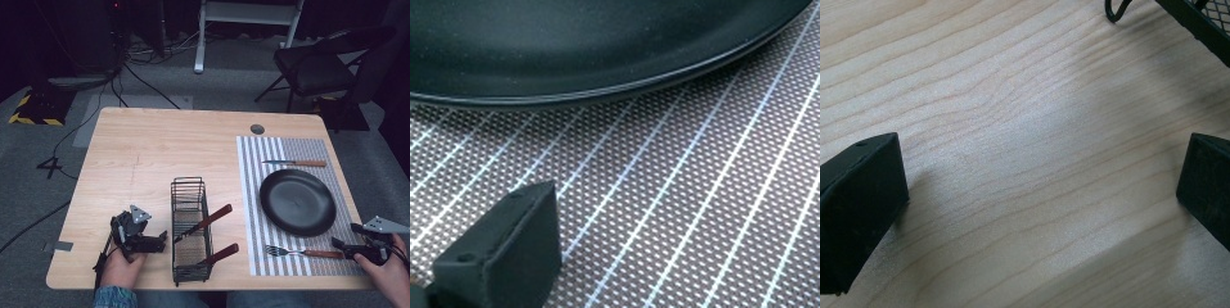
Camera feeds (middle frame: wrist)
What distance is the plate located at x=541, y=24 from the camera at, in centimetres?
about 14.8 cm
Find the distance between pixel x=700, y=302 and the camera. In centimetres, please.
about 9.3 cm
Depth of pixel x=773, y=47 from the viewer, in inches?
about 5.4 in
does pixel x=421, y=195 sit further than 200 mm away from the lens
no
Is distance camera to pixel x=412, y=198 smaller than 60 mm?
no
